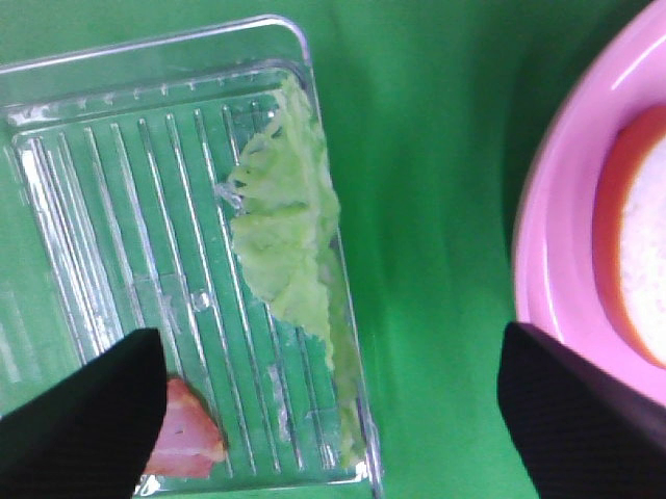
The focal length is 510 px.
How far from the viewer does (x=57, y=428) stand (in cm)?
7.7

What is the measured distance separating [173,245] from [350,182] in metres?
0.08

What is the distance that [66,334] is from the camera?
222 mm

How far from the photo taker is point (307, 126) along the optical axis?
176 mm

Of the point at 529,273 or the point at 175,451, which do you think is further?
the point at 175,451

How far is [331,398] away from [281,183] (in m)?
0.10

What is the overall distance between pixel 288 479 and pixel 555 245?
0.15 metres

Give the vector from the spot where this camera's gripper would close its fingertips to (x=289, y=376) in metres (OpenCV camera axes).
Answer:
(-0.017, 0.032, 0.098)

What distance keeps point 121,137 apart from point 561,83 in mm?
163

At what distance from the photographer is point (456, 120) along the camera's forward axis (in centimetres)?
18.8

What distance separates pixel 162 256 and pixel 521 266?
13.6 centimetres

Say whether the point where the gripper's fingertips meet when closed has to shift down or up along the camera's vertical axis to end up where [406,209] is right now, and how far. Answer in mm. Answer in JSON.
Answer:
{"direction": "up", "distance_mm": 38}

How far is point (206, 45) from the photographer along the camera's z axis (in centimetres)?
18.7

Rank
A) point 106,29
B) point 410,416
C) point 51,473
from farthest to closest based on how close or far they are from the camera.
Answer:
point 410,416
point 106,29
point 51,473

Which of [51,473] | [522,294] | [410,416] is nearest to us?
[51,473]

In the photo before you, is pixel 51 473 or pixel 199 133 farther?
pixel 199 133

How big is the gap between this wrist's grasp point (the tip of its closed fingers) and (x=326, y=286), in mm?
81

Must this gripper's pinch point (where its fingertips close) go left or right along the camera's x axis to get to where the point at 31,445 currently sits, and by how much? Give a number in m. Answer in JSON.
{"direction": "left", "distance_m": 0.042}

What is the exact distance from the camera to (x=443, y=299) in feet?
0.68

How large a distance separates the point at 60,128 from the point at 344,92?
0.360 ft

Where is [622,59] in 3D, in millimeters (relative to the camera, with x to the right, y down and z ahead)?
(87, -50, 154)

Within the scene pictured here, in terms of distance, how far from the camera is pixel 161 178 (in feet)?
0.66

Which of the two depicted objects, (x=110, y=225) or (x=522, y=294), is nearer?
(x=522, y=294)

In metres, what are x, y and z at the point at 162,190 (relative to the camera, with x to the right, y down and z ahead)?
(-0.066, -0.014, 0.202)

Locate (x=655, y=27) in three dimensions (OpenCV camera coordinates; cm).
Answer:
(9.3, -5.7, 14.9)

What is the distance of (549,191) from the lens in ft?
0.57

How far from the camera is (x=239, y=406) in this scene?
0.22 m
